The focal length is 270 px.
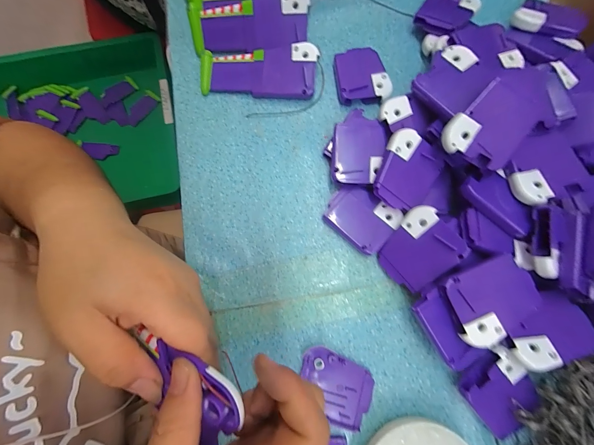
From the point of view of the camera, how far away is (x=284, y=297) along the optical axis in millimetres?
235

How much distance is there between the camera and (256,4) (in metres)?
0.266

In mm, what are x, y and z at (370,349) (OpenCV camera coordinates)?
(63, 109, 228)

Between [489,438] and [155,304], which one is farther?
[489,438]

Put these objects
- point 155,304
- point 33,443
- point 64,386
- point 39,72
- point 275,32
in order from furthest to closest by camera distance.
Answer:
point 39,72 > point 275,32 > point 64,386 > point 33,443 > point 155,304

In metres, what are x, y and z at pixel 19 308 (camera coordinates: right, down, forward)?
(-0.190, 0.059, 0.181)

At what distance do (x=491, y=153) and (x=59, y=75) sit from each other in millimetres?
847

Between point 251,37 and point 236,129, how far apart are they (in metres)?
0.095

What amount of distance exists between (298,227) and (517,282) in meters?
0.174

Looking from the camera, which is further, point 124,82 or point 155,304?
point 124,82

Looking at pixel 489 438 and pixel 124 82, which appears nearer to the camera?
pixel 489 438

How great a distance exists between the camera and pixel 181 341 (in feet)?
0.445

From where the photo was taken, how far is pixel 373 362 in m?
0.226

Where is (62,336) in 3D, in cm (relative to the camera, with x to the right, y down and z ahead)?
(-11.4, 5.5, 12.9)

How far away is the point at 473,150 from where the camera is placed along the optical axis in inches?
8.04

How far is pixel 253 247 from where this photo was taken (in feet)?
0.807

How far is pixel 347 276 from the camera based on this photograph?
0.785 ft

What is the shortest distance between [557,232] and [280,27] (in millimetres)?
295

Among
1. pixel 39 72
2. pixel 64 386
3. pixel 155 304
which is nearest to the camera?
pixel 155 304

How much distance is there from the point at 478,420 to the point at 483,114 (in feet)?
0.787

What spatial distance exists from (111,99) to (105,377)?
689 mm

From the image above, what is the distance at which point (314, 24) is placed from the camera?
0.962ft

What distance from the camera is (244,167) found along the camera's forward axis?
0.262 meters
